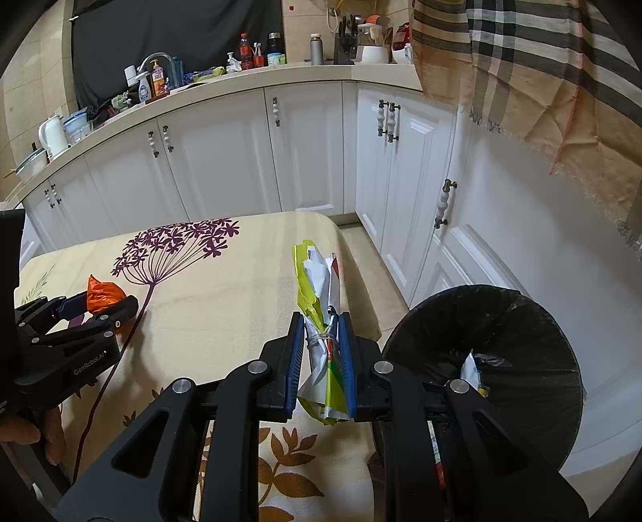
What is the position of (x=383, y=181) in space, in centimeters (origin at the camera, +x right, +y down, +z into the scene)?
(20.3, -25.7, 78.1)

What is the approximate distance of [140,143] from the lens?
0.709m

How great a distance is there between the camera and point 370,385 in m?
0.070

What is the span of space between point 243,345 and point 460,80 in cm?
44.3

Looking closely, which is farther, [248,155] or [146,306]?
[248,155]

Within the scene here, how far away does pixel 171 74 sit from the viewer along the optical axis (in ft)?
2.890

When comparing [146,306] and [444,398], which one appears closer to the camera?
[444,398]

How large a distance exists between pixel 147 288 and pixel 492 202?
0.494 metres

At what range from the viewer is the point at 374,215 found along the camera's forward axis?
3.069 ft

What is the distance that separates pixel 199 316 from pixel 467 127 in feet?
1.599

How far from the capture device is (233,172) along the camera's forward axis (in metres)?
0.922

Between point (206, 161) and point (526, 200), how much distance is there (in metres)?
1.011

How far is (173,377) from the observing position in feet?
0.433

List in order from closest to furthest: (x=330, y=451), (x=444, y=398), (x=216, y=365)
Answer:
(x=444, y=398) < (x=330, y=451) < (x=216, y=365)

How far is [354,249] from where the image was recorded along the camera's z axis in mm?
1104

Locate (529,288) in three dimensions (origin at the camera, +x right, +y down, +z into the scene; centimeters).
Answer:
(32.2, 4.6, 28.3)

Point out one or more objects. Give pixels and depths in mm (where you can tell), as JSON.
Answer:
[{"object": "black liner", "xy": [501, 345], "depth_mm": 273}, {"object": "plaid cloth", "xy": [541, 72]}]

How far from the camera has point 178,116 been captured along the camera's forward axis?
0.700m
